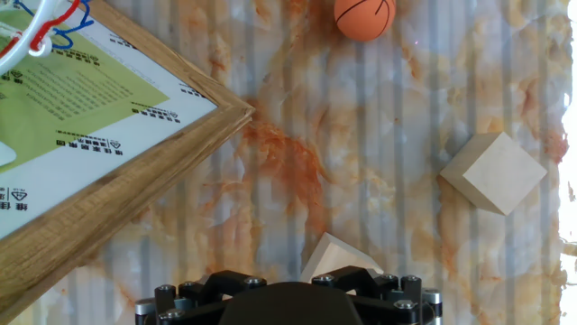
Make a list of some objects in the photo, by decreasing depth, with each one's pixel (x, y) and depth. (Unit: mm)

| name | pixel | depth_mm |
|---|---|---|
| wooden block | [331, 254] | 385 |
| wooden block | [491, 171] | 385 |
| wooden framed board | [65, 199] | 219 |
| mini basketball hoop | [34, 41] | 190 |

